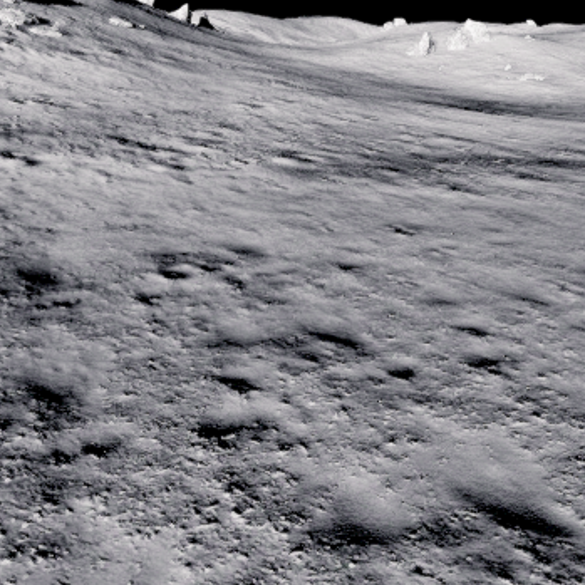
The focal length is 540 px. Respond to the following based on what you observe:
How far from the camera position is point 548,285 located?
1068cm

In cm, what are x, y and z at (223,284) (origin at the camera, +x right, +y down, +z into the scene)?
(-128, -9, 1045)

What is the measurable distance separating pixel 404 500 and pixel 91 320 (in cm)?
596

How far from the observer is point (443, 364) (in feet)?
25.9

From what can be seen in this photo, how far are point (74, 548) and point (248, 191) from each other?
1293cm

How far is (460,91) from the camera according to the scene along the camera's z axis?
5463 cm

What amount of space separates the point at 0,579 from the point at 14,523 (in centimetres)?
64

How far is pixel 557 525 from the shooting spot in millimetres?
5056

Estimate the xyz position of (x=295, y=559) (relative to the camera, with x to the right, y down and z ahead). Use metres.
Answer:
(0.04, 2.49, 4.69)

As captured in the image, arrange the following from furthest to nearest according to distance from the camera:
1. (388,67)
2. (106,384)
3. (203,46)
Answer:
(388,67) → (203,46) → (106,384)

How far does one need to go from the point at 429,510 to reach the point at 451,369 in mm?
2905

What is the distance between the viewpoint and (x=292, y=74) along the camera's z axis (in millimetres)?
46731

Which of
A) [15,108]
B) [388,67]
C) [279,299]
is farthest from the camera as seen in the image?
[388,67]

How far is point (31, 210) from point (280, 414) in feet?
34.7

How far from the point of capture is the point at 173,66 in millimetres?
41035

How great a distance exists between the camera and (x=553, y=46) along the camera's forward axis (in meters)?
71.5

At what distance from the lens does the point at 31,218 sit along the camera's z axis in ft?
45.1

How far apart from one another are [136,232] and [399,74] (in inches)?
2147

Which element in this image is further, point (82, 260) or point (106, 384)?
point (82, 260)

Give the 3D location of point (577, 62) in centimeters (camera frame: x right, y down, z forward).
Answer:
(3343, -2615, 6564)

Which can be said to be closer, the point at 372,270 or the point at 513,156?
the point at 372,270

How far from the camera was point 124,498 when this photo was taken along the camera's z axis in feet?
17.6

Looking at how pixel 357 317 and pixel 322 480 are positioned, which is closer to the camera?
pixel 322 480
